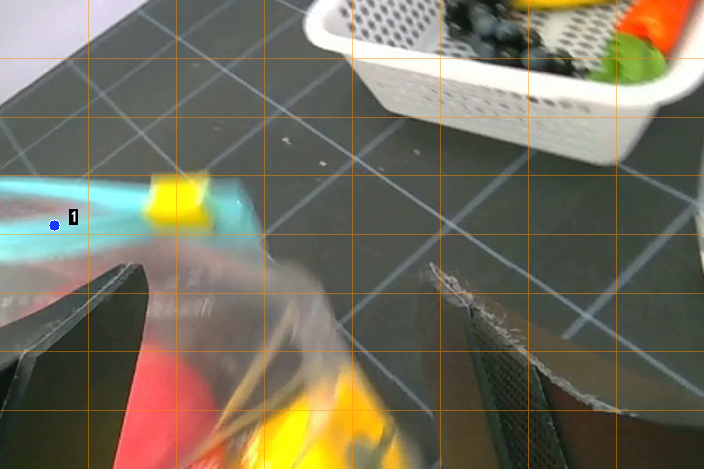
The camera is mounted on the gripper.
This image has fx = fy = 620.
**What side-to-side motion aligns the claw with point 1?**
Looks like 0.057 m left.

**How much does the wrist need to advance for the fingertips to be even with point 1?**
Point 1 is 0.014 m ahead.

